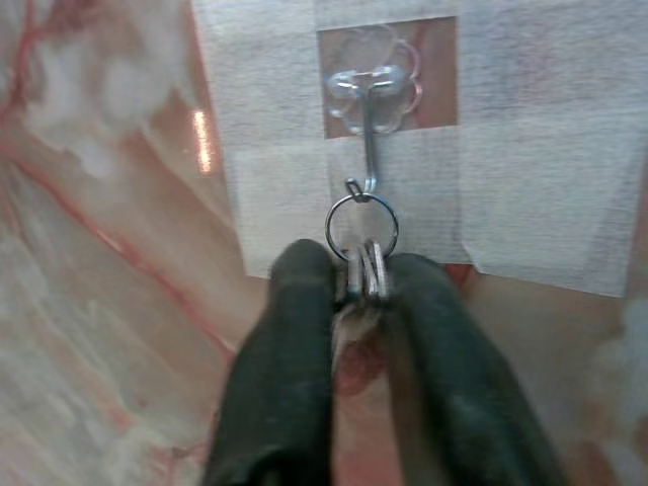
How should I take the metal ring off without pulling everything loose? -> Lift the ring gently up and over the hook's tip rather than tugging it straight away from the surface.
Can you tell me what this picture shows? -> Two dark gripper fingers are closing around metal pieces hanging from a ring on a clear-backed hook, surrounded by whitish tape on a marble-patterned surface.
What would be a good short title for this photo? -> Gripper at a Wall Hook
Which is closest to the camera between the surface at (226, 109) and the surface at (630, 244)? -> surface at (630, 244)
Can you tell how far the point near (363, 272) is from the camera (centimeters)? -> 10.2
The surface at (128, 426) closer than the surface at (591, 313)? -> no
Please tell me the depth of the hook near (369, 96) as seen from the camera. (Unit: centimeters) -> 9.4
